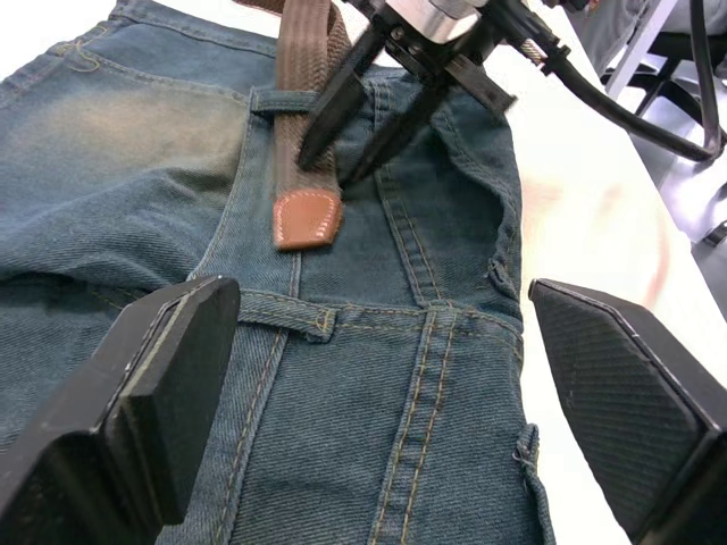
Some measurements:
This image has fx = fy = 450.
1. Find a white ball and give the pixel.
I don't see any white ball in this image.
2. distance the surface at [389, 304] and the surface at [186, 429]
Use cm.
The distance of the surface at [389, 304] from the surface at [186, 429] is about 14.1 cm.
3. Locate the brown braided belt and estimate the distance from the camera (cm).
[301, 118], 25.1 cm
